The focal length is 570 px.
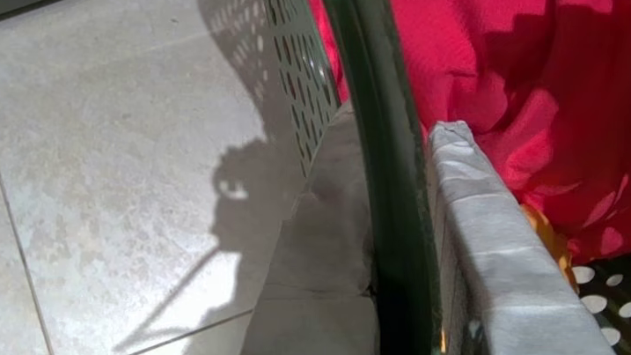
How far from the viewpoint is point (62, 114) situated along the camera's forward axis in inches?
26.61

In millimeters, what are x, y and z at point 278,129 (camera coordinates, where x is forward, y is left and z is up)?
(689, 44, 59)

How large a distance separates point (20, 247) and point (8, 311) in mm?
68

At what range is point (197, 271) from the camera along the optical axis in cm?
65.7

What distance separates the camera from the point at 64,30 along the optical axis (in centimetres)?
69.0

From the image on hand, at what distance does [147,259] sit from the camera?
656 millimetres

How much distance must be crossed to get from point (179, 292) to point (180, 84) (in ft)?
0.797

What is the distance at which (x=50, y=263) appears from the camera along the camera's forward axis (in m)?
0.649

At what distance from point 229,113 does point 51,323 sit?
0.303 m

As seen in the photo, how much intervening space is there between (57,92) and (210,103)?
0.176m

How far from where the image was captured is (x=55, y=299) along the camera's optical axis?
643 mm

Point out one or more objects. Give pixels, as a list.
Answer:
- basket [356,58]

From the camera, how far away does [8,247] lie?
0.649 meters

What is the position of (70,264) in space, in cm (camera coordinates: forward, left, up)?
(65.0, 27.0, -9.6)

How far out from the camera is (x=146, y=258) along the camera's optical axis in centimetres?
65.7
